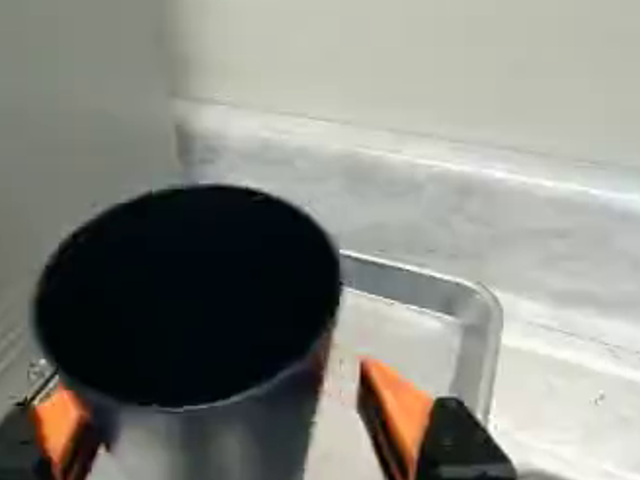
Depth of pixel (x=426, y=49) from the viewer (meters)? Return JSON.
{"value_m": 0.32}

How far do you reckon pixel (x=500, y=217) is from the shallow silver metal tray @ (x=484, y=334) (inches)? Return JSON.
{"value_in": 3}

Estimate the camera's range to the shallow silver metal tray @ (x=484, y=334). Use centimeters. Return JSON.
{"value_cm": 31}

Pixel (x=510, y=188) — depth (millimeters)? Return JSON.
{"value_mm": 325}

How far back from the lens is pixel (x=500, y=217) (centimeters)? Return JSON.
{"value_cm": 34}

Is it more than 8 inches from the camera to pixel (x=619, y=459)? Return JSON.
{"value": true}

